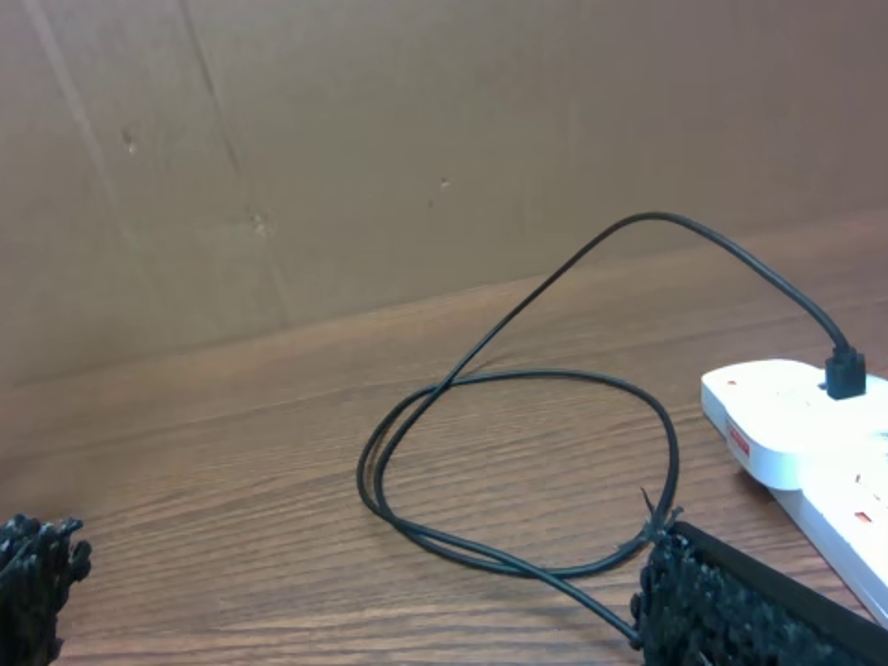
> How far apart are the fingertips and the black plug at 846,363? I need it in centimeters. A rough figure will do.
About 27 cm
